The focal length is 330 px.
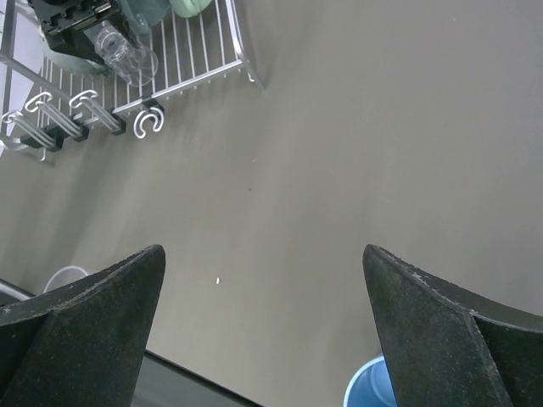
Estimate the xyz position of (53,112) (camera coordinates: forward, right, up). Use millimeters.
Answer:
(460, -304, 132)

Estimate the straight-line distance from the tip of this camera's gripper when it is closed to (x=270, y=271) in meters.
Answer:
0.283

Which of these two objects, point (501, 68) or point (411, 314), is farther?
point (501, 68)

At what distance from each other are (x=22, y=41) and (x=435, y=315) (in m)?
0.918

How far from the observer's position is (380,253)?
13.1 centimetres

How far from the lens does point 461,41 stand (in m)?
0.426

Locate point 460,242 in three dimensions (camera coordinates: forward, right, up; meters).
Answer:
(0.367, 0.210, -0.041)

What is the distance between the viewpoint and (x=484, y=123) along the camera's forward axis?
39.2cm

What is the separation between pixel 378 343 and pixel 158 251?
1.018ft

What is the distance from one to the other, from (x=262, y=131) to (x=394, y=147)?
0.183 m

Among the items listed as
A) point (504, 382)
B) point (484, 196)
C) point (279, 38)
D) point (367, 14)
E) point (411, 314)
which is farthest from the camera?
point (279, 38)

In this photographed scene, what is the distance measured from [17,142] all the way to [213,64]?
13.05 inches

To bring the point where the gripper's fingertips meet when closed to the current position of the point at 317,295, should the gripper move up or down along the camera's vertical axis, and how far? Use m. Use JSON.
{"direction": "down", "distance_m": 0.087}

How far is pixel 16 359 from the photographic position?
61 mm

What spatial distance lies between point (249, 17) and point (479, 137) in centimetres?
39.8

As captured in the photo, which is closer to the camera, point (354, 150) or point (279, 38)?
point (354, 150)

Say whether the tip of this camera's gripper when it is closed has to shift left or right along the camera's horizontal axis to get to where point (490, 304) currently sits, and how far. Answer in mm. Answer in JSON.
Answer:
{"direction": "right", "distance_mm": 60}

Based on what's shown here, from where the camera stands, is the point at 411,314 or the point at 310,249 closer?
the point at 411,314

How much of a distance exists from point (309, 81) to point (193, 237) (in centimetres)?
27.9

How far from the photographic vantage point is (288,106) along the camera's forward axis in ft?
1.575

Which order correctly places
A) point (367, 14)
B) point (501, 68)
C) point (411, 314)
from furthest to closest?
point (367, 14) > point (501, 68) > point (411, 314)

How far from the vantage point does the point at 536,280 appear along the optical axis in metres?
0.337

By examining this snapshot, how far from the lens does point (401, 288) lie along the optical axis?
4.22 inches

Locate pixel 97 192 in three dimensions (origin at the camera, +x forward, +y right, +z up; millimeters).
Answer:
(549, -288, 22)

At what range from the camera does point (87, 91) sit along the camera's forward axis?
0.444 meters

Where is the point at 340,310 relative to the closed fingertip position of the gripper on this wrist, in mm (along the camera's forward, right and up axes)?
(238, 84, -102)

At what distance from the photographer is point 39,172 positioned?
1.990 feet
